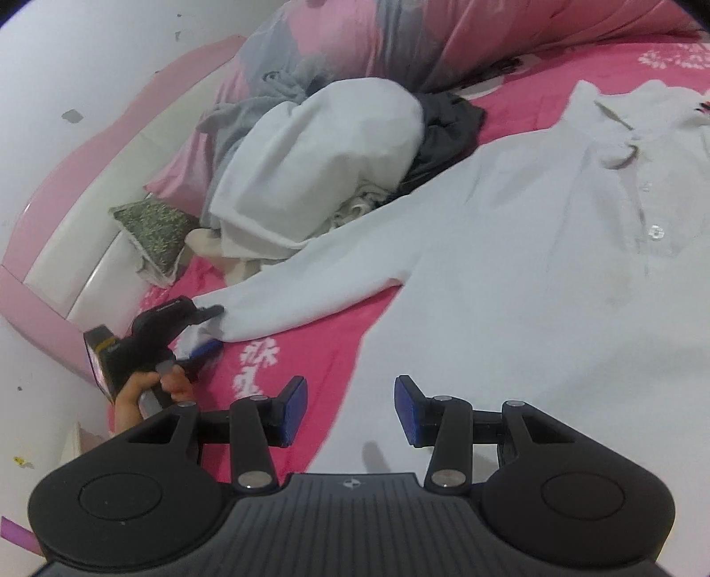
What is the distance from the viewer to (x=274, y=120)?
35.6 centimetres

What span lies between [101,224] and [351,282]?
0.892 metres

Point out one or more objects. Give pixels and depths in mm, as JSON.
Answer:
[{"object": "white button-up shirt", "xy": [532, 266], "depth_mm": 223}, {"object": "white garment", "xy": [319, 155], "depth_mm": 346}, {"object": "pink bedspread", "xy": [311, 355], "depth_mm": 316}, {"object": "green patterned cushion", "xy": [151, 227], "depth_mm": 731}]

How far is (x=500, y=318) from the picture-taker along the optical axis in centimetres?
21.7

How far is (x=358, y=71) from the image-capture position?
0.436 m

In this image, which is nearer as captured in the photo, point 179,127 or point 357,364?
point 357,364

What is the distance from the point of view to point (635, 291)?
0.157 metres

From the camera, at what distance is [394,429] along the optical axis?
0.706 ft

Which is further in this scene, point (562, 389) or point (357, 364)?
point (357, 364)

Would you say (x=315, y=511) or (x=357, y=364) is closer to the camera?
(x=315, y=511)

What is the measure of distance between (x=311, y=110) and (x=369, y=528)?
0.405 meters

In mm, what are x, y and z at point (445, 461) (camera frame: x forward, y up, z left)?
(65, -34, -20)

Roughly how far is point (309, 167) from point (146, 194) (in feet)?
2.503

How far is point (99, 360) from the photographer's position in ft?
0.875

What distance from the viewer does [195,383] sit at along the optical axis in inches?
16.47

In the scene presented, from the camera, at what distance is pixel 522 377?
0.601ft

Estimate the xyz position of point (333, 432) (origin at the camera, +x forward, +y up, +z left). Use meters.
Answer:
(0.242, -0.099, 0.015)

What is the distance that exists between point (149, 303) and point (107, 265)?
196 millimetres
